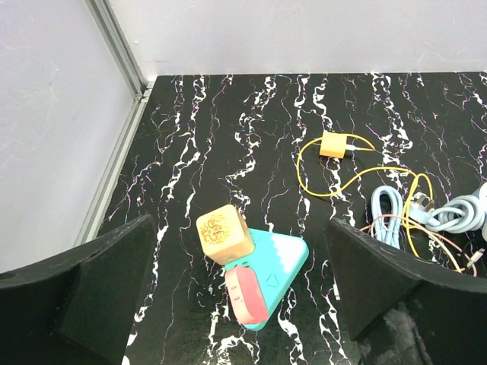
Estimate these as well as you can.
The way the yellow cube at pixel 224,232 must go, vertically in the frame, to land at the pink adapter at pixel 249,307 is down.
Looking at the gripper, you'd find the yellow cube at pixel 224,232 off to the left in this shot.
